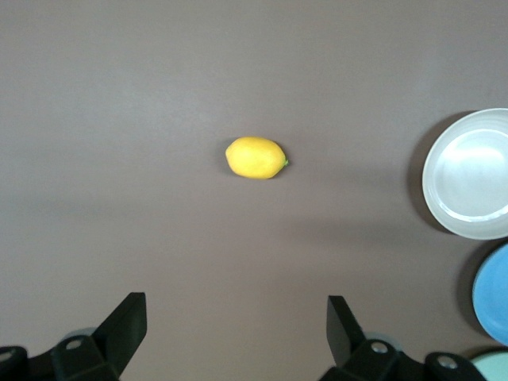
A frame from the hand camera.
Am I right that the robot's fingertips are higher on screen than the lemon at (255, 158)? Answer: No.
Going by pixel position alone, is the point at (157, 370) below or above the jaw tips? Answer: In the 2D image, the point at (157, 370) is below the jaw tips.
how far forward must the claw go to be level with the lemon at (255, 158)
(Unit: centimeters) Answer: 28.4 centimeters from the fingertips.
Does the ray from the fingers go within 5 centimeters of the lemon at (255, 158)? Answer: no
